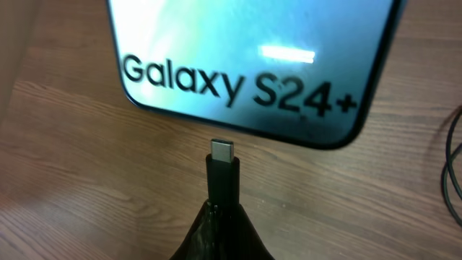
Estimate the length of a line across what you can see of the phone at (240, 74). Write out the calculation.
Real span ~ 7.3 cm
Endpoints: (120, 74), (379, 74)
Span in pixels = 379 - 120 = 259 px
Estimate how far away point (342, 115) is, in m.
0.055
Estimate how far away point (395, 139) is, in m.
0.330
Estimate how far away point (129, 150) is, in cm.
46.8
